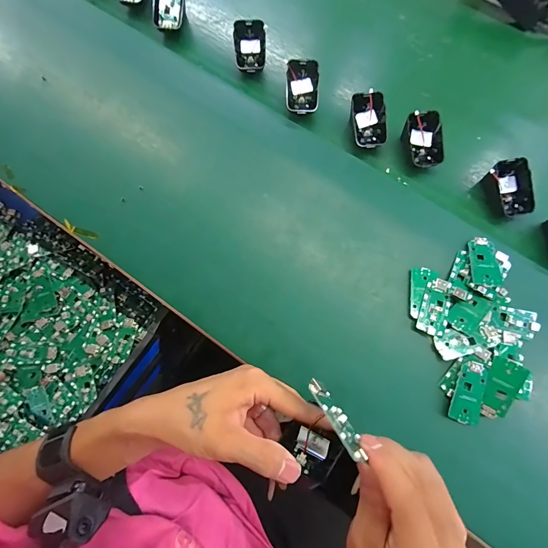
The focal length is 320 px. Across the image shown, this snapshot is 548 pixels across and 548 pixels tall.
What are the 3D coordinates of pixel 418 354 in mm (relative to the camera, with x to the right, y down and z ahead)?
(161, 90, 355)

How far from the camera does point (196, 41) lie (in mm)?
495

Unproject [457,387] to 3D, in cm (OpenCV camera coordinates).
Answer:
(19.6, 12.1, 34.0)

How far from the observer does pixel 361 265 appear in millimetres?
379

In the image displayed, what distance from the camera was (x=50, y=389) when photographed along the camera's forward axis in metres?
0.45

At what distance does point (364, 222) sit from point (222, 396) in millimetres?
279

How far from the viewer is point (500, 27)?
53.9 cm

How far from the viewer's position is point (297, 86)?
1.450 ft

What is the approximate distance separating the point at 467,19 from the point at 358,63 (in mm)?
220

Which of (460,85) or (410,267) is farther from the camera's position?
(460,85)

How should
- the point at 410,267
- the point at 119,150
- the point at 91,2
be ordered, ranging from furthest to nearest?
1. the point at 91,2
2. the point at 119,150
3. the point at 410,267

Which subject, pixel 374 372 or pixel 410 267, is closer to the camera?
pixel 374 372

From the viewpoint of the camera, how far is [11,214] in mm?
552

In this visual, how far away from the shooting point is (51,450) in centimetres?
26.0

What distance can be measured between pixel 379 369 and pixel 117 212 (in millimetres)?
370

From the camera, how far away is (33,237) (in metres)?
0.52

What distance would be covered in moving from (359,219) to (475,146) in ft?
0.65

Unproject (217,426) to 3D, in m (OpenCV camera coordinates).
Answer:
(-0.041, 0.110, 0.229)

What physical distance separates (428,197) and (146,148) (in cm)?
38.2

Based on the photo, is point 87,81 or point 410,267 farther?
point 87,81

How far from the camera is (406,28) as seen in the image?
520mm

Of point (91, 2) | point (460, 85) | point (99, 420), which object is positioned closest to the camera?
point (99, 420)

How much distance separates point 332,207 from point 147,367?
36.1cm
